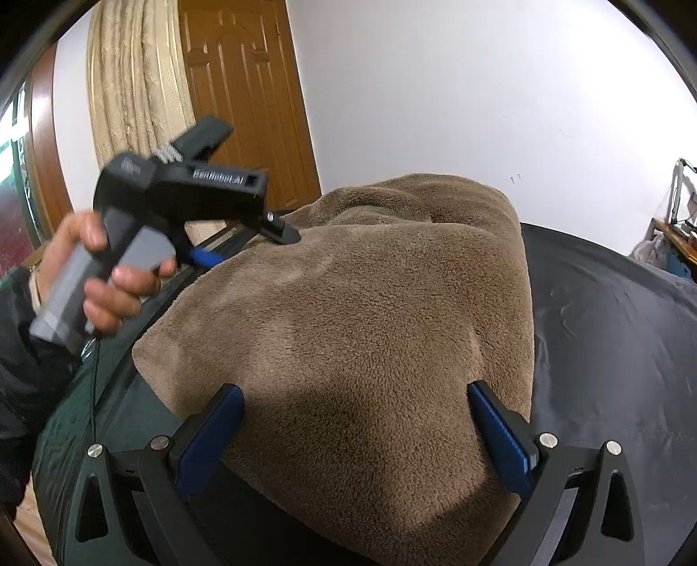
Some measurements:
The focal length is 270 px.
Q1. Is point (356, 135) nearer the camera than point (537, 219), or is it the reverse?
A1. point (537, 219)

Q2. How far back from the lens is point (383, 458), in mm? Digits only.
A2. 87

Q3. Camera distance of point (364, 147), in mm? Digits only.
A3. 1410

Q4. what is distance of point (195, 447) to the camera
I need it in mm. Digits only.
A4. 68

